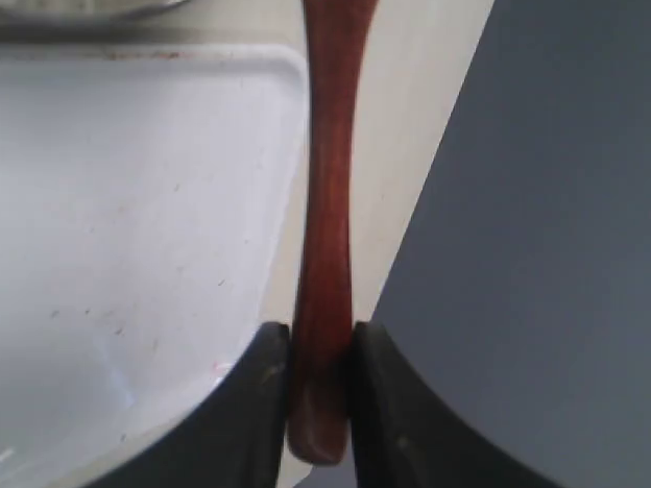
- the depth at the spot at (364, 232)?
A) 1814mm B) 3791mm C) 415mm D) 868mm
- C) 415mm
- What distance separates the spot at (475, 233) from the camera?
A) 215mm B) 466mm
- B) 466mm
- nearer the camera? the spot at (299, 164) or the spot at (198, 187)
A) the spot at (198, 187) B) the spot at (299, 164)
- A) the spot at (198, 187)
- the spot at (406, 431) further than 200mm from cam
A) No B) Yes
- A) No
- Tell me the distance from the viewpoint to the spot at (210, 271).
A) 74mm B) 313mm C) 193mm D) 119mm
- B) 313mm
